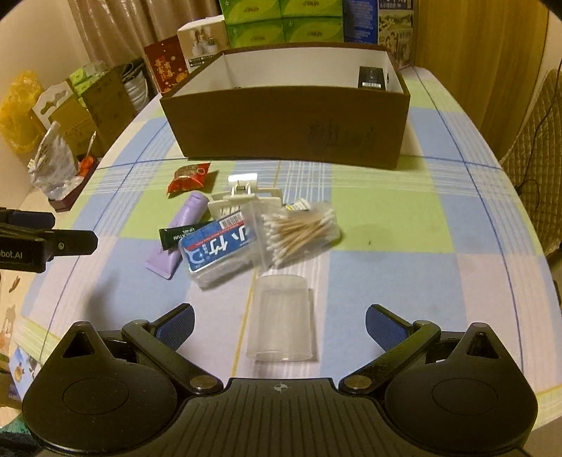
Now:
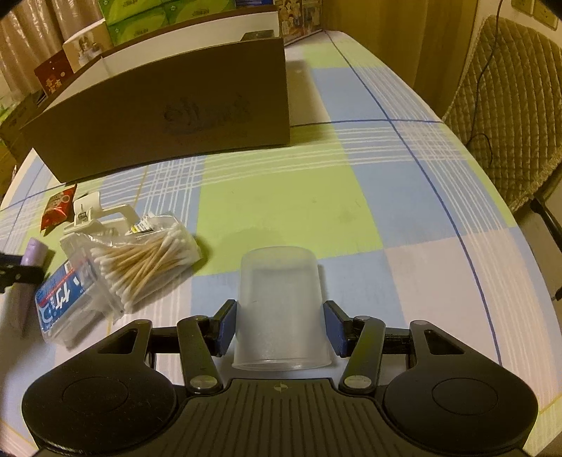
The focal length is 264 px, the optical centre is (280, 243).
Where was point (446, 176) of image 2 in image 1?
[499, 212]
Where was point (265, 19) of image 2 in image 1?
[376, 57]
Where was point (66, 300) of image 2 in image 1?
[222, 248]
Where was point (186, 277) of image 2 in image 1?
[325, 250]
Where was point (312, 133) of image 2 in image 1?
[410, 163]
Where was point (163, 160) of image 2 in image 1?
[294, 159]
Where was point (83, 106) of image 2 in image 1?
[239, 100]
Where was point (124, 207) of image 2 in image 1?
[277, 190]
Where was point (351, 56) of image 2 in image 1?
[436, 97]
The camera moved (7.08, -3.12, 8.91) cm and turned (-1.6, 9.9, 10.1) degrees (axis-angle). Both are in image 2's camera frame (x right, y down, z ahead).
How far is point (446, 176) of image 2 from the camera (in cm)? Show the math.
Match in image 1: (499, 212)
Lens distortion: too large to triangulate
Estimated depth: about 22.4 cm
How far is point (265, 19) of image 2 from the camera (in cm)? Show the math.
Match in image 1: (376, 57)
Lens distortion: too large to triangulate
Estimated depth: about 30.3 cm
